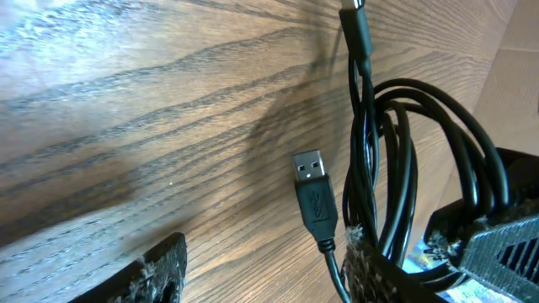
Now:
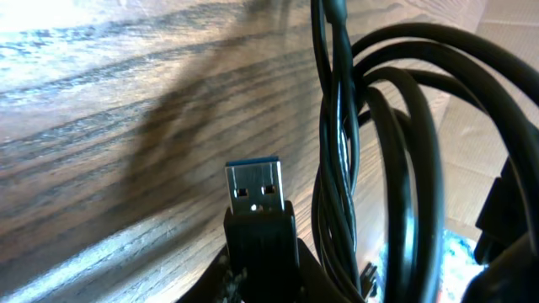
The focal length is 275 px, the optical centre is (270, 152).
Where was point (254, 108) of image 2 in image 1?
[310, 125]
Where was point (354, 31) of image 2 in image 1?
[376, 71]
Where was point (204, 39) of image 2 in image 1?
[289, 85]
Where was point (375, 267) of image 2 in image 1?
hidden
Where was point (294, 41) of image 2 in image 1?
[336, 82]
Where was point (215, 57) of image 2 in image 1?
[292, 95]
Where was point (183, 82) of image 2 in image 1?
[276, 109]
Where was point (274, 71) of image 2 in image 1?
[323, 101]
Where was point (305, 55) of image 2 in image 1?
[342, 89]
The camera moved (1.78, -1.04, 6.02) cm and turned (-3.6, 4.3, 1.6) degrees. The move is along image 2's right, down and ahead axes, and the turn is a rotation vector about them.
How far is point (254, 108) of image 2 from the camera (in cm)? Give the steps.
Match in image 1: (310, 125)
Lens distortion: small
With the camera's turn undone = (310, 125) rotated by (3.6, -4.3, -1.6) degrees = (288, 107)
Disparity in x = 288 − 254 = 34 px
Pixels from centre = 288 − 270 = 18 px
Depth = (focal length × move right − pixels from centre × move ahead) ÷ disparity = (275 × 1.78 − 18 × 6.02) ÷ 34 = (489.5 − 108.36) ÷ 34 = 381.14 ÷ 34 = 11.2 cm
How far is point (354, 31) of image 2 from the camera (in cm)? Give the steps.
Match in image 1: (376, 71)
Lens distortion: small
With the camera's turn undone = (376, 71) rotated by (3.6, -4.3, -1.6) degrees = (352, 52)
Disparity in y = 52 − 31 = 21 px
Pixels from centre = 52 − 152 = -100 px
Depth = (focal length × move down − pixels from centre × move ahead) ÷ disparity = (275 × (-1.04) − (-100) × 6.02) ÷ 21 = (-286 − (-602)) ÷ 21 = 316 ÷ 21 = 15.0 cm
